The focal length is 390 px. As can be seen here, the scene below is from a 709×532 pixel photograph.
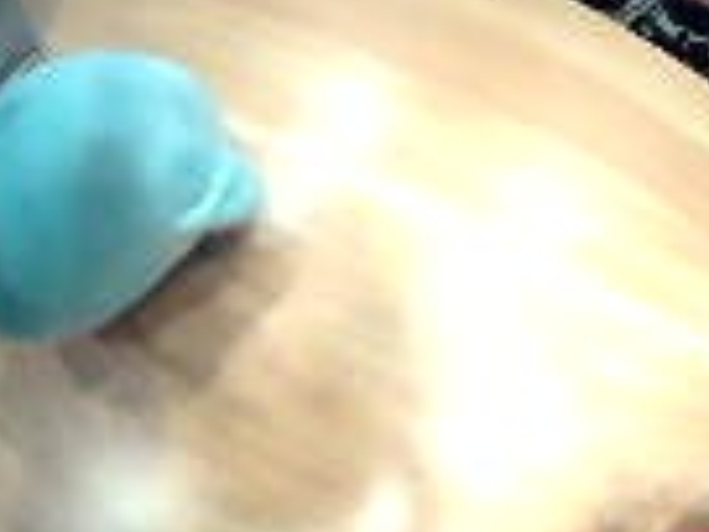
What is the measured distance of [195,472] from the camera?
15.2 centimetres

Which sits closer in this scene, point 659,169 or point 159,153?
point 159,153

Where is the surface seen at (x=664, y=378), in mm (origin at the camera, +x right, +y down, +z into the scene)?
(156, 62, 157)

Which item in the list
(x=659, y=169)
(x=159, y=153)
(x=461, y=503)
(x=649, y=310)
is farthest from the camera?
(x=659, y=169)

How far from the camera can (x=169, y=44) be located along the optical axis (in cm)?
23.4

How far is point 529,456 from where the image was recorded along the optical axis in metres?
0.15

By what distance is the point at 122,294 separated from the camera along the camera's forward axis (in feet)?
0.44

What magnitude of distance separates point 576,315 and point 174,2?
1.111ft

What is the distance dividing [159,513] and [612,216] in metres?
0.27

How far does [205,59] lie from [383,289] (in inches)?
7.17

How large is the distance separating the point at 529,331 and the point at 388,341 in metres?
0.07

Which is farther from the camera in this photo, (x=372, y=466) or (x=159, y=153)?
(x=372, y=466)

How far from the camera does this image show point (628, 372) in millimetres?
160

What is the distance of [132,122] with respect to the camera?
0.12 metres

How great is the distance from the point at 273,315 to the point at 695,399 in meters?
0.22

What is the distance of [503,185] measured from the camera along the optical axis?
197 mm

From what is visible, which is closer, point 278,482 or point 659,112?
point 278,482

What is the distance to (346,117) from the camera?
0.21 metres

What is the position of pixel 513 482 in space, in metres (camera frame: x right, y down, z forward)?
(0.062, 0.094, 0.146)

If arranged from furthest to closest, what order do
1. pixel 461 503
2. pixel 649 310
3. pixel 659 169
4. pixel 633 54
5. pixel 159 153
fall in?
pixel 633 54
pixel 659 169
pixel 649 310
pixel 461 503
pixel 159 153

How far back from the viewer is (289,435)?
15.7 centimetres

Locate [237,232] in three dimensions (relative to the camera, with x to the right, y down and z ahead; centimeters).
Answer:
(-5.6, -1.5, 18.8)

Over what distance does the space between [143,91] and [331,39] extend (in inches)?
5.78
